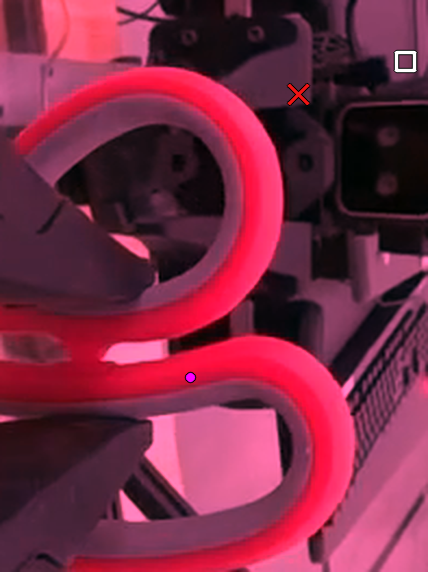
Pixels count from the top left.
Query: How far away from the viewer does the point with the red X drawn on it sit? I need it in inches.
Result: 9.2 inches
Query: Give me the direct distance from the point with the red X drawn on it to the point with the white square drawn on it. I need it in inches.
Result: 26.6 inches
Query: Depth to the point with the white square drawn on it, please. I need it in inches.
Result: 33.2 inches
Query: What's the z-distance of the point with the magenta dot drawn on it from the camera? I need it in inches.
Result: 4.0 inches
